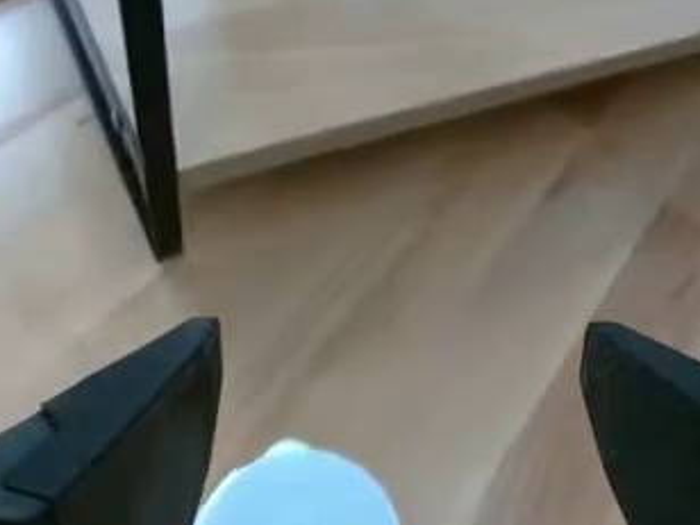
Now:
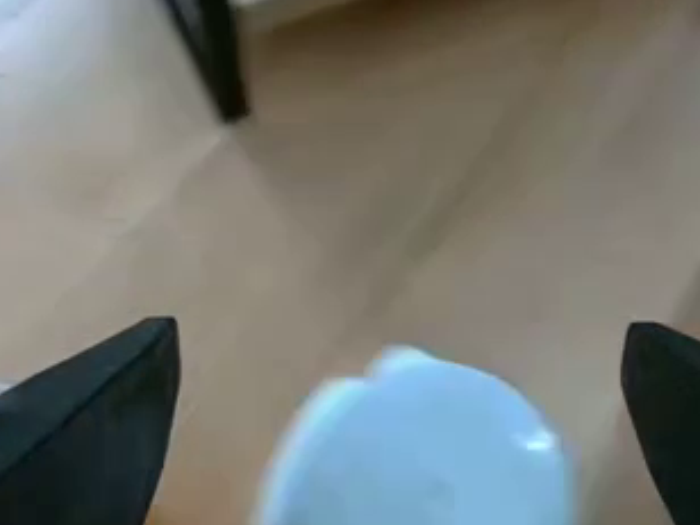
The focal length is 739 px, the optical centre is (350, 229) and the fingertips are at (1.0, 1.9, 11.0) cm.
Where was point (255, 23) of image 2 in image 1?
[192, 183]
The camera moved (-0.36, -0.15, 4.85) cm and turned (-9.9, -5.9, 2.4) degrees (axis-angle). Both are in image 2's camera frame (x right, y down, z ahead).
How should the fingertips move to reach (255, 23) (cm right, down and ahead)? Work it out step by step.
Same point in image 1: (192, 183)
Lens distortion: small
Corrected for the turn = (192, 183) rotated by (9.9, 5.9, -2.4) degrees = (263, 59)
Disparity in y = 59 - 23 = 36 px
Pixels from centre = 59 - 229 = -170 px
Depth = (focal length · move down - pixels from centre · move ahead) / disparity = (739 · (-0.15) - (-170) · 4.85) / 36 = (-110.85 - (-824.5)) / 36 = 713.65 / 36 = 19.8 cm
Right of the camera = (x - centre x) · depth / focal length = (255 - 350) · 19.8 / 739 = -2.5 cm
Down from the camera = (y - centre y) · depth / focal length = (23 - 229) · 19.8 / 739 = -5.5 cm
Offset = (right, down, depth) - fingertips = (-2.5, -5.5, 19.8) - (1.0, 1.9, 11.0) = (-3.5, -7.4, 8.8) cm
Between the fingers? no
